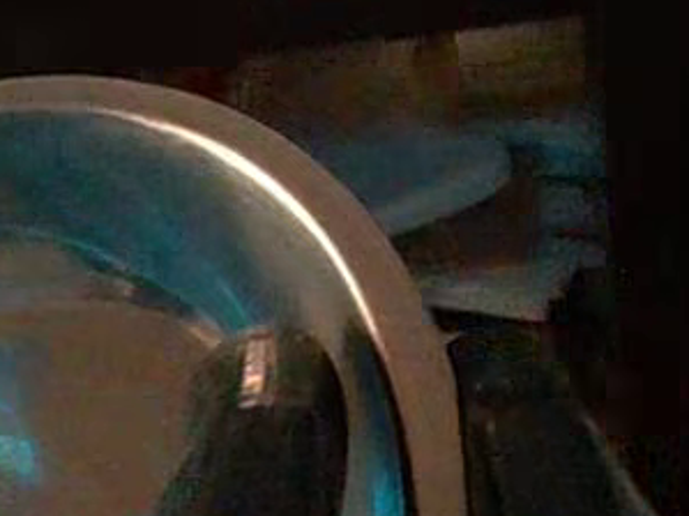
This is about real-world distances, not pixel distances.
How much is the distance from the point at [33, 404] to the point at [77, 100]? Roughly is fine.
Around 0.05 metres.
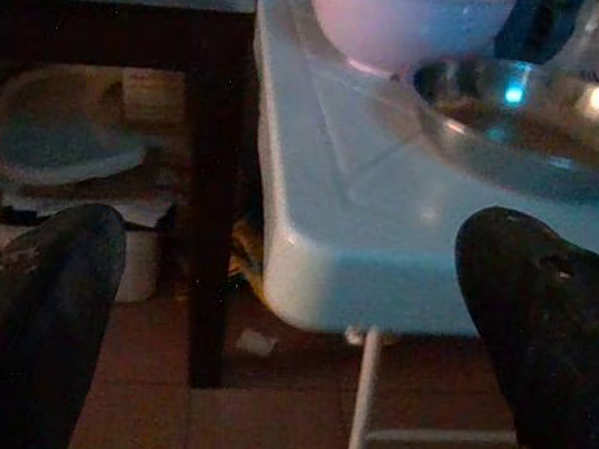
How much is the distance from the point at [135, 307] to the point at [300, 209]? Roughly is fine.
Around 0.83 metres.
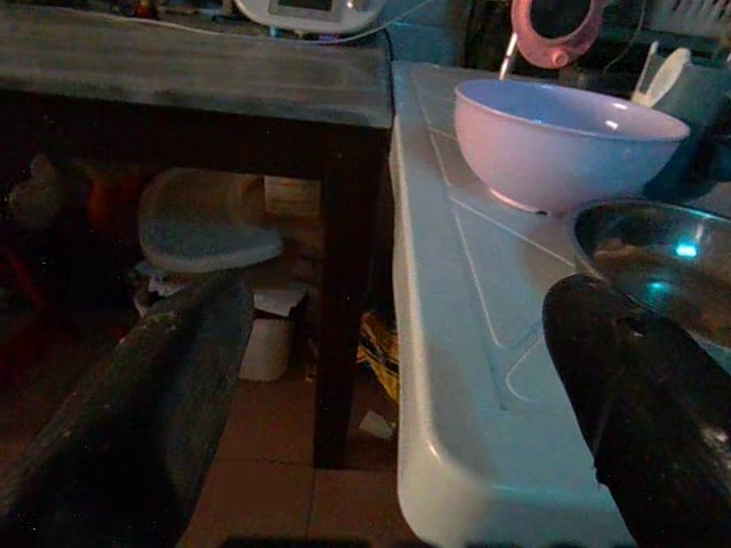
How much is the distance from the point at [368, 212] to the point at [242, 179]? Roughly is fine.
Around 0.64 metres.
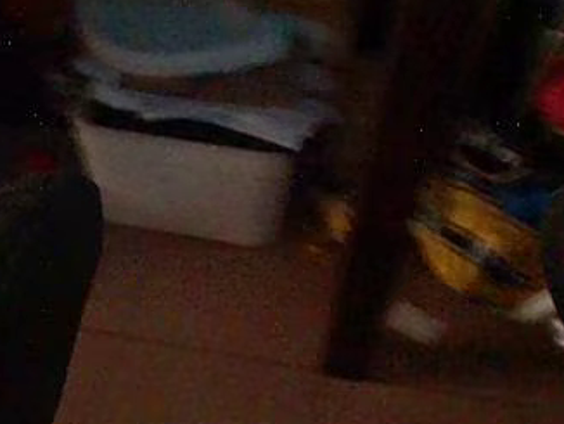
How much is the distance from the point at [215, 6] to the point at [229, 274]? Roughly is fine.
Around 0.36 metres.
